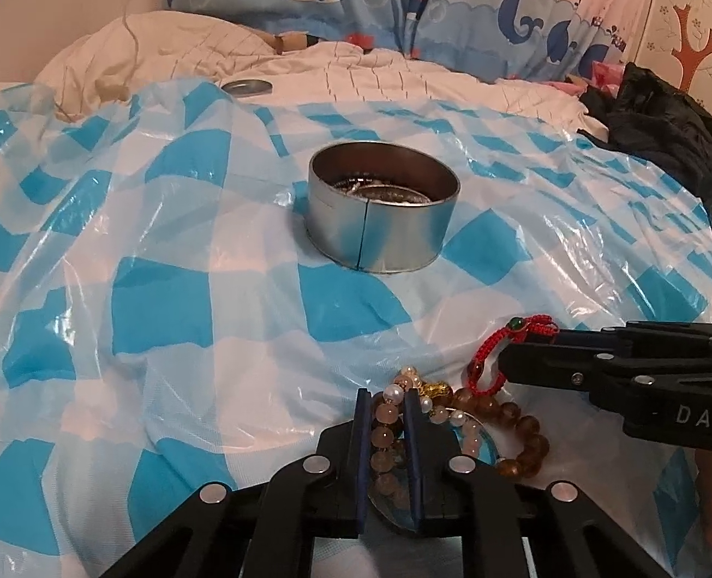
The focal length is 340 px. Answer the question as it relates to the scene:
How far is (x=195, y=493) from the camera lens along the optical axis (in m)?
0.06

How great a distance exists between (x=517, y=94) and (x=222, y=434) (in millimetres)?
975

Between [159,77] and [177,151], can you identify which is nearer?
[177,151]

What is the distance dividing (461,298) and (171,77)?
0.76 metres

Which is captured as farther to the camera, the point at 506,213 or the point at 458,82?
the point at 458,82

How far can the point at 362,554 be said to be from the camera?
0.09 metres

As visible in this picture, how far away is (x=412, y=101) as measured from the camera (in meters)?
0.51

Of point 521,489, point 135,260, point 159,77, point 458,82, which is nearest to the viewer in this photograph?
point 521,489

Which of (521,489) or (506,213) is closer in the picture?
(521,489)

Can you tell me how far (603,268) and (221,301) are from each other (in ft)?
0.82

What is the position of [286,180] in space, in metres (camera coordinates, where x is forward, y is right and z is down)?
(0.234, -0.051, -0.079)

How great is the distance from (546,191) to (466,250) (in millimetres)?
145

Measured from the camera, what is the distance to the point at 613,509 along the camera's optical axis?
0.09m

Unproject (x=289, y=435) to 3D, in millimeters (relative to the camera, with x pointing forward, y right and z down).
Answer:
(120, -27, 56)

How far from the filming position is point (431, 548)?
9.1 centimetres

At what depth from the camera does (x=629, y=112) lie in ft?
1.98

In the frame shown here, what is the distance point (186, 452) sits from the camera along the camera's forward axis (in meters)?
0.10

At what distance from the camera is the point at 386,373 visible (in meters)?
0.15

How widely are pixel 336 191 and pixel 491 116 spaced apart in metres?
0.45

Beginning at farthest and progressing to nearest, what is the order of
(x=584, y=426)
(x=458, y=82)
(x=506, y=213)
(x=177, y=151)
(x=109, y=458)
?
(x=458, y=82) → (x=506, y=213) → (x=177, y=151) → (x=584, y=426) → (x=109, y=458)

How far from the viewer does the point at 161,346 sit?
135 mm

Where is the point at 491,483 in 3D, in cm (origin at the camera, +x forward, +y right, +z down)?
(6.5, 3.1, 4.5)

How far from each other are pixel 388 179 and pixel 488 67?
3.012ft
